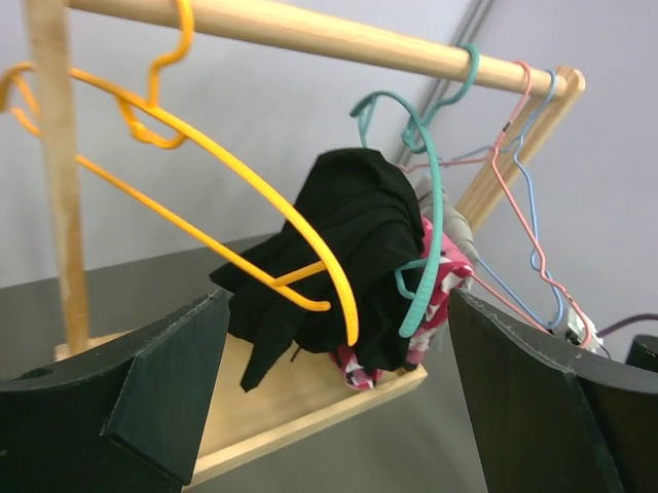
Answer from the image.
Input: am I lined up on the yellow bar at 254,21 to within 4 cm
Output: nope
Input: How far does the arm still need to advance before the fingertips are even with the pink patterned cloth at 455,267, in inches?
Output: 8.4 in
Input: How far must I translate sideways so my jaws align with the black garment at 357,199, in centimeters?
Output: right by 2.2 cm
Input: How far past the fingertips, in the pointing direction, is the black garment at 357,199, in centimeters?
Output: 24.5 cm
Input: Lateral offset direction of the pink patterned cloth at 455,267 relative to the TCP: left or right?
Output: right
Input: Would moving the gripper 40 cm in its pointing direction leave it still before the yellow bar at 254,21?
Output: nope
